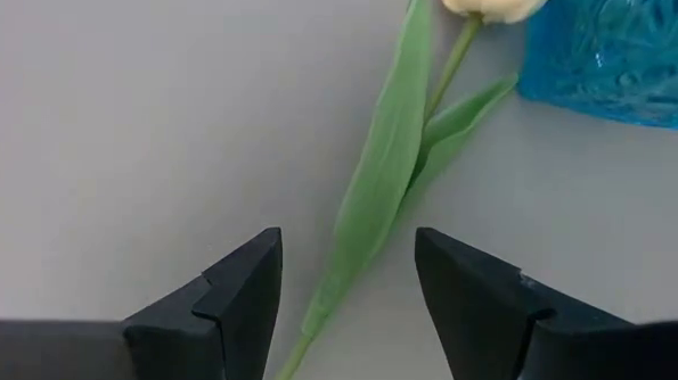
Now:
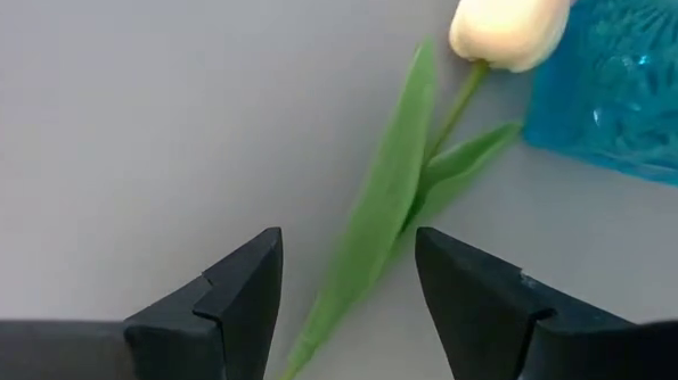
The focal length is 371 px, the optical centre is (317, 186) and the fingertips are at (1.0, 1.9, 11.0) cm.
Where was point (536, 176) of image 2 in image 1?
[534, 132]
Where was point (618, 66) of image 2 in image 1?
[620, 3]
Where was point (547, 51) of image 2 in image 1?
out of view
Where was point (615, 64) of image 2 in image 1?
[617, 1]
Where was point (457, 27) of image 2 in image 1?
out of view
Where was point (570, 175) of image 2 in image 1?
[568, 129]
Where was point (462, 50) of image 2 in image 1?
[454, 4]
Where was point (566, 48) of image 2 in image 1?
out of view
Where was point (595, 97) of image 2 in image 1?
[595, 38]
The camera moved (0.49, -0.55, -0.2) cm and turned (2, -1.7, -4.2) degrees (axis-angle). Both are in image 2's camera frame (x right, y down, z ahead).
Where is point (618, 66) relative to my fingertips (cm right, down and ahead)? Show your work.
Same point in image 1: (620, 3)
Lens distortion: small
Without the rotation = (620, 3) rotated by (-2, 1.7, 4.2) degrees = (646, 38)
Disparity in x = 646 - 618 = 28 px
Pixels from centre = 646 - 317 = 329 px
Depth = (focal length * move right - pixels from centre * move ahead) / disparity = (371 * 0.49 - 329 * (-0.2)) / 28 = (181.79 - (-65.8)) / 28 = 247.59 / 28 = 8.8 cm
Right of the camera = (x - centre x) * depth / focal length = (618 - 317) * 8.8 / 371 = 7.1 cm
Down from the camera = (y - centre y) * depth / focal length = (66 - 186) * 8.8 / 371 = -2.8 cm
Offset = (right, down, depth) - fingertips = (7.1, -2.8, 8.8) - (1.0, 1.9, 11.0) = (6.1, -4.7, -2.2) cm
Between the fingers? no
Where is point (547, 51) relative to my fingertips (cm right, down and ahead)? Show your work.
Same point in image 1: out of view, so can't triangulate
Depth by eye ≈ 10.1 cm
Right of the camera = (x - centre x) * depth / focal length = (547 - 317) * 10.1 / 371 = 6.3 cm
Down from the camera = (y - centre y) * depth / focal length = (51 - 186) * 10.1 / 371 = -3.7 cm
Offset = (right, down, depth) - fingertips = (6.3, -3.7, 10.1) - (1.0, 1.9, 11.0) = (5.3, -5.6, -0.9) cm
Between the fingers? no
